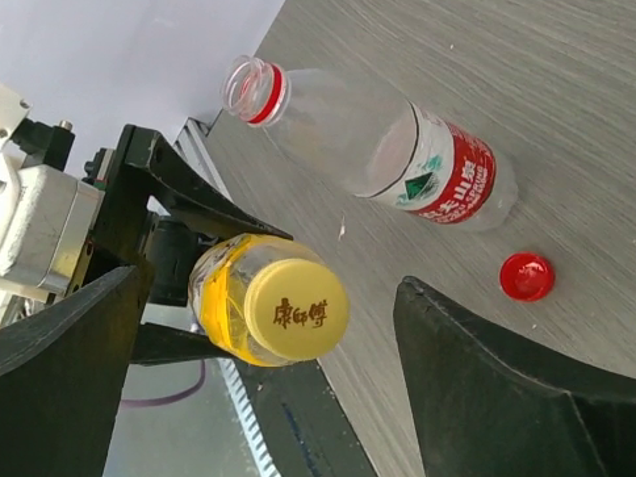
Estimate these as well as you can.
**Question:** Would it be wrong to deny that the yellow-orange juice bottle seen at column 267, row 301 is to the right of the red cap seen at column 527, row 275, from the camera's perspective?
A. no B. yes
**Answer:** A. no

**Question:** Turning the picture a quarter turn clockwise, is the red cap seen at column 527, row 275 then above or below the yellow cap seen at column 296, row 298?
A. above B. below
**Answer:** B. below

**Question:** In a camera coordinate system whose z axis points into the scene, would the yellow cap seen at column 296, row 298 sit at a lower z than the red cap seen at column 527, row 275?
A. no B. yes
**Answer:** B. yes

